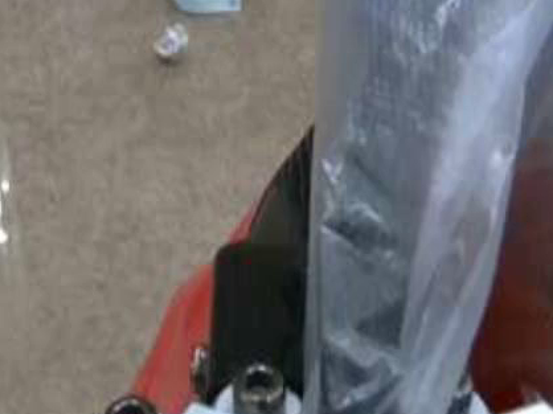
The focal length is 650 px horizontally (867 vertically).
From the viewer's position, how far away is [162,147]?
579mm

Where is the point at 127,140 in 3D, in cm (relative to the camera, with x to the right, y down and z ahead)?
(-13.2, -4.4, 57.4)

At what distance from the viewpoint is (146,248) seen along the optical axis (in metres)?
0.527

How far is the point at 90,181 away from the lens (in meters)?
0.547

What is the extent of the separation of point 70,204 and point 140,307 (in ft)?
0.309

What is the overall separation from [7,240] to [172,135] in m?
0.160

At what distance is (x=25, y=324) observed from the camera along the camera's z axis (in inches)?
18.74

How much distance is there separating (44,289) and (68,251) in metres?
0.031

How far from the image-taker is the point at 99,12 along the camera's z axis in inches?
25.19

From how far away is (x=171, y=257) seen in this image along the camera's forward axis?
0.528m

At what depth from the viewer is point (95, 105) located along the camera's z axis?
58.6cm

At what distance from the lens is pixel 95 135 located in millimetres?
570

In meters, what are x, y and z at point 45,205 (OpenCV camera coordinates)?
(-0.190, -0.001, 0.527)

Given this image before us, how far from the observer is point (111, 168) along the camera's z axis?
55.7cm

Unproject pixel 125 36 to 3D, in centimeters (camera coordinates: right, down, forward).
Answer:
(-14.8, -12.5, 63.3)

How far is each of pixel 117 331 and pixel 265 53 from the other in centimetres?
27.7
